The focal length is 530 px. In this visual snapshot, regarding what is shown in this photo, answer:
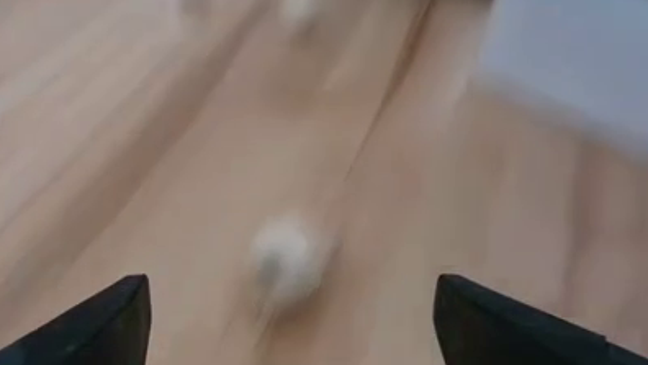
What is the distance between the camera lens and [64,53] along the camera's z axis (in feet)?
1.287

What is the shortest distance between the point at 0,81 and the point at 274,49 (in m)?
0.209

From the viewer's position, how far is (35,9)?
1.401 ft

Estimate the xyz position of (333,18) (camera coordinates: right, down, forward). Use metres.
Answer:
(0.006, -0.144, 0.481)

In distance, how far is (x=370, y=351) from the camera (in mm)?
264

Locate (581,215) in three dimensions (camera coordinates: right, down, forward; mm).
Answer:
(160, 21, 357)

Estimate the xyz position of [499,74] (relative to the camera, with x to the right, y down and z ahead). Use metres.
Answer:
(0.130, -0.081, 0.426)

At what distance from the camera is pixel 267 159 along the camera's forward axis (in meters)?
0.345

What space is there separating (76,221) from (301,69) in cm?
21.3

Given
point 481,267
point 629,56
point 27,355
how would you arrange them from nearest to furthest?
point 27,355, point 481,267, point 629,56

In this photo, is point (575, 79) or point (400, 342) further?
point (575, 79)

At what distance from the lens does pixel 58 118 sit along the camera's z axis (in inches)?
13.43

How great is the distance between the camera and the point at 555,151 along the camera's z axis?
39.8 centimetres

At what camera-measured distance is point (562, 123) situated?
420 mm

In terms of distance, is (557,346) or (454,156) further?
(454,156)

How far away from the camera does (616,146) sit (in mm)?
412

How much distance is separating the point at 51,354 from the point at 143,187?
258 mm

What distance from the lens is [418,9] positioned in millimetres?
514

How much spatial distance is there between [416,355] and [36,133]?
10.61 inches

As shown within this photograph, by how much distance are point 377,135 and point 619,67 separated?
0.172 m

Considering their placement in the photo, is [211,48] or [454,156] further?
[211,48]

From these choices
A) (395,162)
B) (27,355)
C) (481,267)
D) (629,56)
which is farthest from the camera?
(629,56)

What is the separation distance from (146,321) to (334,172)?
9.93 inches
